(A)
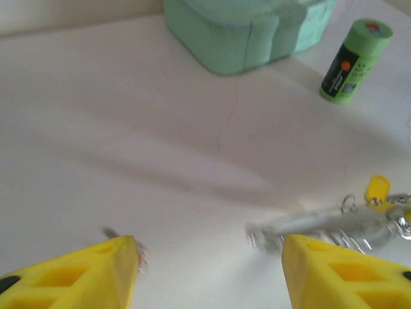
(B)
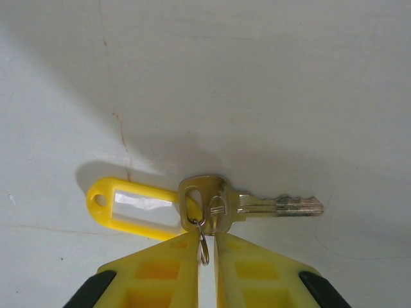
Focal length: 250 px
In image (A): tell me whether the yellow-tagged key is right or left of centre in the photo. right
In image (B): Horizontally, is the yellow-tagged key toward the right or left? left
